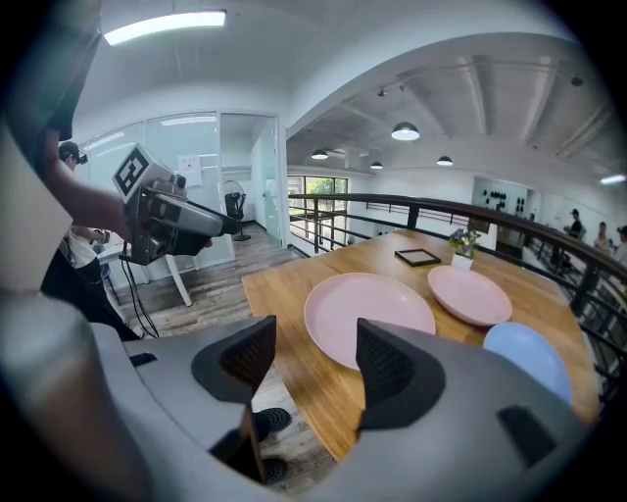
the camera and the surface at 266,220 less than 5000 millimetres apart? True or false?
true

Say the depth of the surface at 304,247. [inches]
103.6 inches

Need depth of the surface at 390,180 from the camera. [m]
5.461 metres

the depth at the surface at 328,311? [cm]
29.0 centimetres

